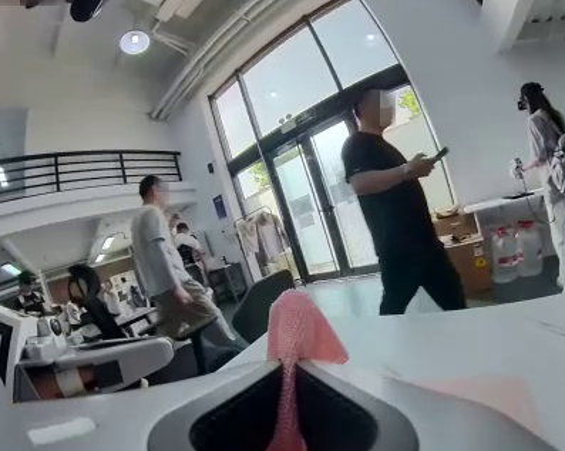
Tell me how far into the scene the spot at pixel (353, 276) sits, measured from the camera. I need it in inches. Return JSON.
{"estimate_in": 124}

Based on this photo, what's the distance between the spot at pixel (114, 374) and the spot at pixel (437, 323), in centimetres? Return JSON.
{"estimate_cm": 45}

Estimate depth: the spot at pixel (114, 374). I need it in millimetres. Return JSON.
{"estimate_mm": 132}

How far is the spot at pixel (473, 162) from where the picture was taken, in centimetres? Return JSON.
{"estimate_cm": 187}

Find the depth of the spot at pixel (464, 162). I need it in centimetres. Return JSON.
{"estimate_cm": 193}

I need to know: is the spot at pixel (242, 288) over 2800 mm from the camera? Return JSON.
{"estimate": true}

